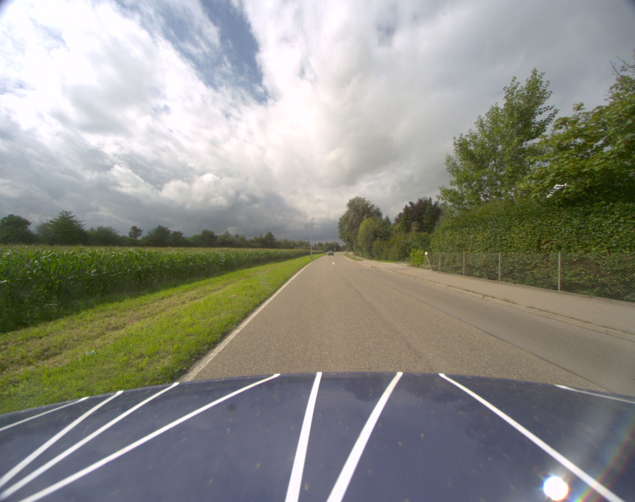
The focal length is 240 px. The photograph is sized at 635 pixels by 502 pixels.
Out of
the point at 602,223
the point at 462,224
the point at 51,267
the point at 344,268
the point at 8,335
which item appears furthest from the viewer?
the point at 344,268

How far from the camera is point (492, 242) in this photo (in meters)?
10.5

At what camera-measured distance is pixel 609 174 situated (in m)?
5.82

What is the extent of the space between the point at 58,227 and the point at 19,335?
100 m

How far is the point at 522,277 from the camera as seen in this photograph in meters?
9.14

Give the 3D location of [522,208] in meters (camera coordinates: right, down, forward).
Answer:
(7.84, -1.61, 9.07)

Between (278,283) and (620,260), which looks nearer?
(620,260)

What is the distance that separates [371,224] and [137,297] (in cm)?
4947

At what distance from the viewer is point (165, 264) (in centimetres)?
1330

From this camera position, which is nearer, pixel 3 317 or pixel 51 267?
pixel 3 317

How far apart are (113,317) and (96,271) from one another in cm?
333

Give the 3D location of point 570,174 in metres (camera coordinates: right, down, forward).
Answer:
(7.71, -2.32, 7.20)

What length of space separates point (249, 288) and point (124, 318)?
4453mm

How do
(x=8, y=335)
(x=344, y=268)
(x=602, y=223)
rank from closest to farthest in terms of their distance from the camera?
1. (x=8, y=335)
2. (x=602, y=223)
3. (x=344, y=268)

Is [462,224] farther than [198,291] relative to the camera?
Yes

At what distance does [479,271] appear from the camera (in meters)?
11.7

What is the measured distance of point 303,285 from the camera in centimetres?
1184

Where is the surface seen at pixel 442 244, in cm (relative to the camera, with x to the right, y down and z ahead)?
(776, -40, 1472)

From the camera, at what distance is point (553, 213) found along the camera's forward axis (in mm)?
7699

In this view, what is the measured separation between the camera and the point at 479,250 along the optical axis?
11345mm

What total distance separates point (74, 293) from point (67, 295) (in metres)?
0.76

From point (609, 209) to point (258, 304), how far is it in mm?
9917

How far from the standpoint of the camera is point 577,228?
6.97m
